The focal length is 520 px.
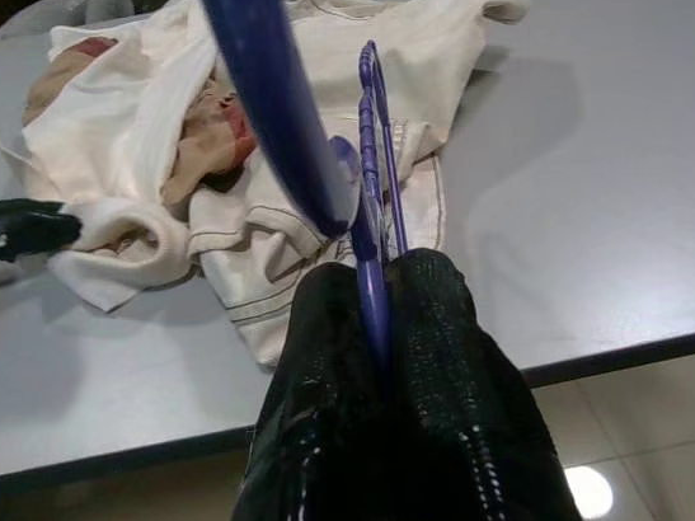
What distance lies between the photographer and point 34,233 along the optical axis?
0.27 metres

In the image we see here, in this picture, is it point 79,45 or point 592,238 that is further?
point 79,45

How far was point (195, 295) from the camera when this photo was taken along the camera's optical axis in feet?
0.91

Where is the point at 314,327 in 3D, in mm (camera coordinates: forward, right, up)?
(72, -5, -9)

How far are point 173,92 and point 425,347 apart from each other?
344mm

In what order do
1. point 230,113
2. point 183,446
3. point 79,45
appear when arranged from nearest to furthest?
point 183,446, point 230,113, point 79,45

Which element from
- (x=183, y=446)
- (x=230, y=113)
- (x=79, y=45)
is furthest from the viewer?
(x=79, y=45)

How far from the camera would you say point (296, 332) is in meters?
0.07

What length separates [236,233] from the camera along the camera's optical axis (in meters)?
0.25

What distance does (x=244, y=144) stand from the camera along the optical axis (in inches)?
11.94

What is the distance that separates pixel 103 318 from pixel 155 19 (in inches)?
14.63

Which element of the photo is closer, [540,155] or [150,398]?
[150,398]

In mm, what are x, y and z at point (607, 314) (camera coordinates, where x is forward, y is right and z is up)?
(252, 127, -26)

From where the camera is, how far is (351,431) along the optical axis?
60 mm

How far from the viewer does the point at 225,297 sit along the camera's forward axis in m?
0.24

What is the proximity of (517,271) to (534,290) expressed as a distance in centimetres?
1.5

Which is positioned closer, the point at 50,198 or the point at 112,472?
the point at 112,472

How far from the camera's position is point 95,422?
22.8 cm

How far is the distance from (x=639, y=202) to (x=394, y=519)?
0.987 ft

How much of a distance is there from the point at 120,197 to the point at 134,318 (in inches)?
2.86

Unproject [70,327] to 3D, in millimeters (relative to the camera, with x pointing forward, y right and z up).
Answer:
(259, -140, -34)

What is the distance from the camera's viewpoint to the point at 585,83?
40.9 cm

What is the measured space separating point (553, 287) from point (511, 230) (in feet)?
0.15
